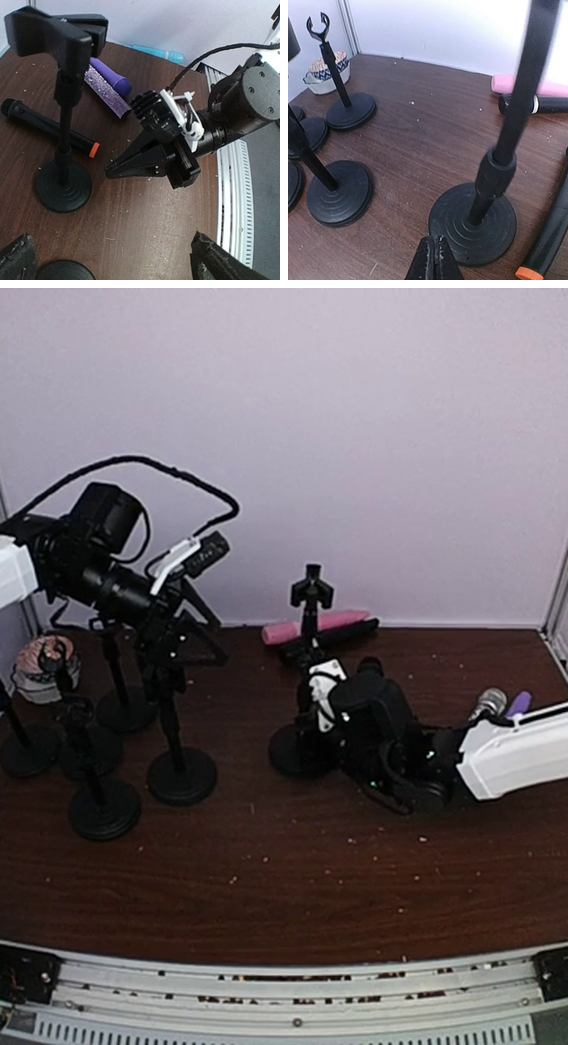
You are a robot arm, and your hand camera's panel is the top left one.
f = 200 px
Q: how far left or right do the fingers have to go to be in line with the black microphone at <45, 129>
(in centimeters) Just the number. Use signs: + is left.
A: +14.3
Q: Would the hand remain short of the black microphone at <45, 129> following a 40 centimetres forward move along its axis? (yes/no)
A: no
